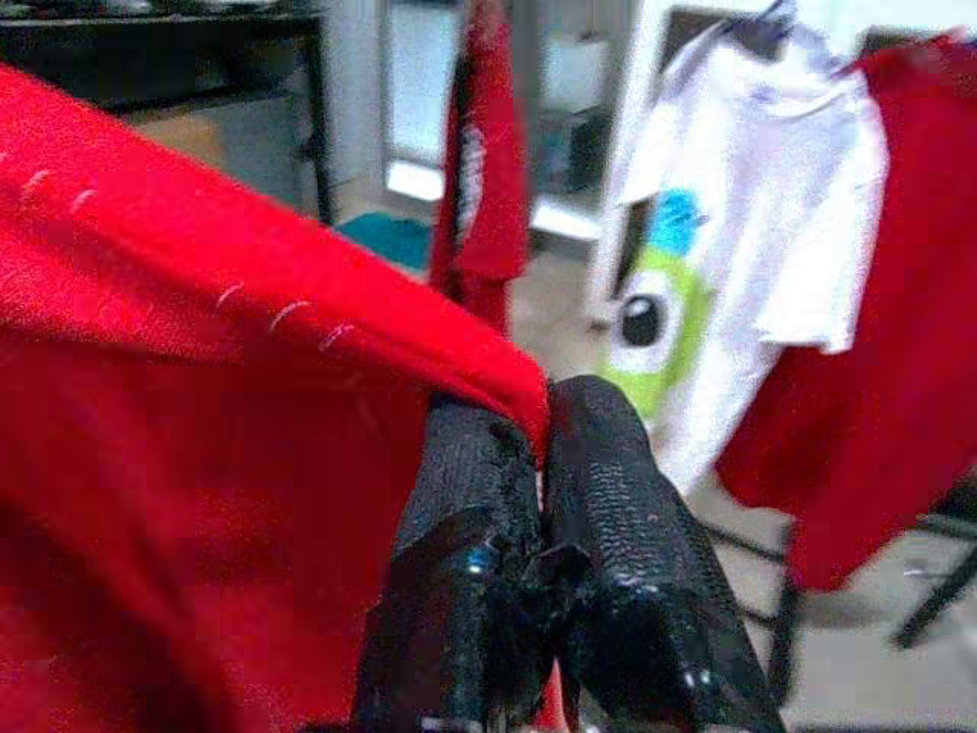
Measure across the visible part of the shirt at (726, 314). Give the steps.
Physical span ~ 55.2 cm
Endpoints: (700, 477), (769, 61)
Span in the image = sqrt((769 - 700)**2 + (477 - 61)**2) = 422 px
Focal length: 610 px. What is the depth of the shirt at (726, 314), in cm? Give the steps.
Distance from the camera = focal length * physical span / span in the image = 610 * 55.2 / 422 = 79.8 cm
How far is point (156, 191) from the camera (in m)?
0.067
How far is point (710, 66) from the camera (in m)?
0.807
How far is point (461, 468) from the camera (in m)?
0.066
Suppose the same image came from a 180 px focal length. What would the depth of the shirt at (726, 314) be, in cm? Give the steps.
Distance from the camera = focal length * physical span / span in the image = 180 * 55.2 / 422 = 23.5 cm
